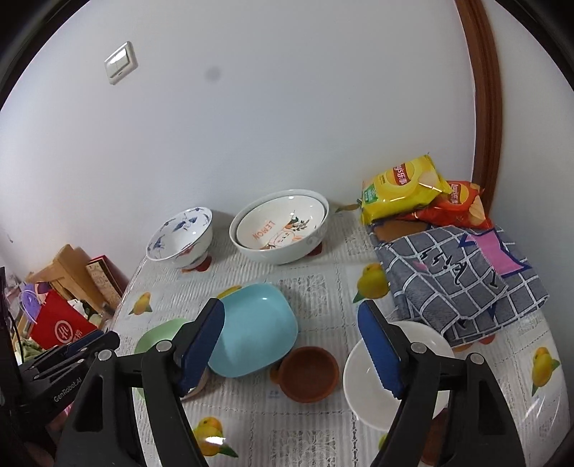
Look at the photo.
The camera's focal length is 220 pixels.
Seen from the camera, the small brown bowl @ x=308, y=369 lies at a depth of 23.7 cm.
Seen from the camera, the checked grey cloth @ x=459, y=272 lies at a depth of 26.0 cm.
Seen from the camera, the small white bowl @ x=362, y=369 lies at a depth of 20.2 cm.
